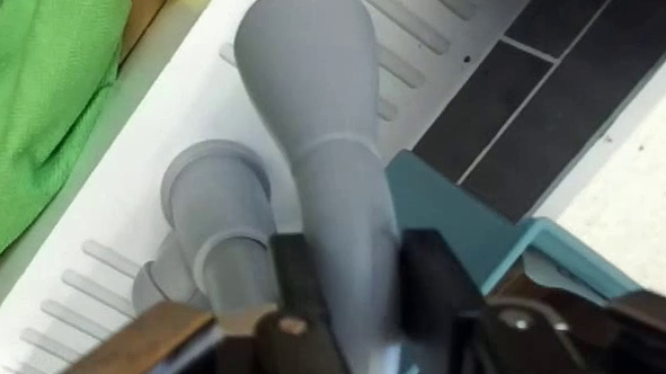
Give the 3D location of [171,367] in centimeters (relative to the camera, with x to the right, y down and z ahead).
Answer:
(-2.2, 2.5, 11.2)

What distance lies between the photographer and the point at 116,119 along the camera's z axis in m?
0.378

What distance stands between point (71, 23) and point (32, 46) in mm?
22

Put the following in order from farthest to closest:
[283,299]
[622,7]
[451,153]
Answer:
[451,153], [622,7], [283,299]

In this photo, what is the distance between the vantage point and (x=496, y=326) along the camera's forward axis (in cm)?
13.0

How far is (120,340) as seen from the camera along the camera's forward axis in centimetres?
12.0

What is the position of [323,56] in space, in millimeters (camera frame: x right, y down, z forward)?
(-3, -30, 195)

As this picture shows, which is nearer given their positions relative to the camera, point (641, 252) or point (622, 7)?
point (622, 7)

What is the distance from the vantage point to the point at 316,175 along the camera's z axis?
0.181m

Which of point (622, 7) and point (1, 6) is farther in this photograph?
point (1, 6)

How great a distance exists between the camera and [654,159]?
121.7 centimetres

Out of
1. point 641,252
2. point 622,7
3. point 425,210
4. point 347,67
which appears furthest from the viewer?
point 641,252

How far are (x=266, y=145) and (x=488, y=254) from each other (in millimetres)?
169

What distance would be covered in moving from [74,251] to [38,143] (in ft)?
0.194

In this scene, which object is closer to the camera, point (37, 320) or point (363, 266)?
point (363, 266)

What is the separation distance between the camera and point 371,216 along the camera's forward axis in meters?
0.174

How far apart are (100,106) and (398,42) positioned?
16.4 cm

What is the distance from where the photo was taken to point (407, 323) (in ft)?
0.557

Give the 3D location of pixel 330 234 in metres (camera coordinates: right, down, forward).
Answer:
(-0.001, 0.010, 0.172)

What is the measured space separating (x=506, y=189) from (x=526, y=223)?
9.5 centimetres

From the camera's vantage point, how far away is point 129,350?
0.382 feet

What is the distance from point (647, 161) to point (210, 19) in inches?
39.12

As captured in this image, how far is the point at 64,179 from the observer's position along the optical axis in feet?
1.339
